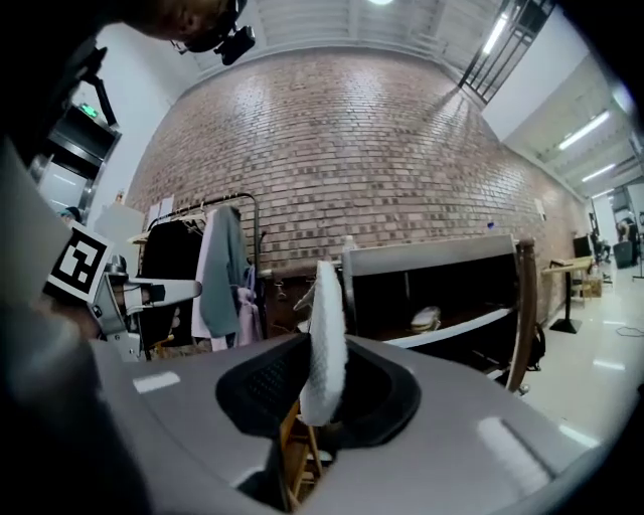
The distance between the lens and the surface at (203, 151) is 1.115 m.
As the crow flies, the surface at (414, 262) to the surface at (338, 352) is 0.427 m.
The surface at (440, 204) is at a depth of 0.939 m.
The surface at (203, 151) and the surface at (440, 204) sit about 2.200 m from each other.
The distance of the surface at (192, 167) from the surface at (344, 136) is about 1.466 m.
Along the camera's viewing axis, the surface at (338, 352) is 0.079 m out.
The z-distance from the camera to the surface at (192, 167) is 1.091 m.
